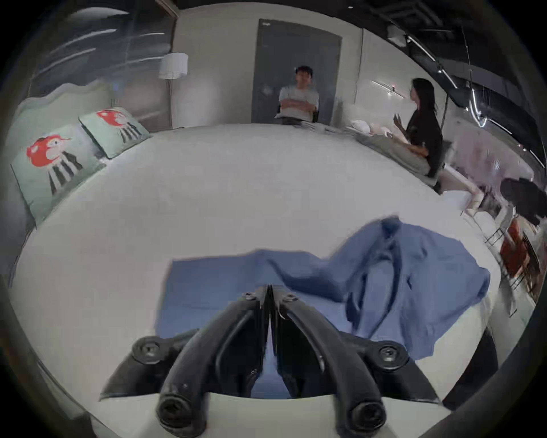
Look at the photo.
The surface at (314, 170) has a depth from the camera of 390mm.
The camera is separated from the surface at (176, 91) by 1741mm.
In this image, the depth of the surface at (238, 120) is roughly 2325mm.
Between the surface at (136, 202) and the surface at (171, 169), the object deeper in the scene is the surface at (171, 169).
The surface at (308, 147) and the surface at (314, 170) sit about 245mm from each other.
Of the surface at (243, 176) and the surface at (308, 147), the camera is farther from the surface at (308, 147).
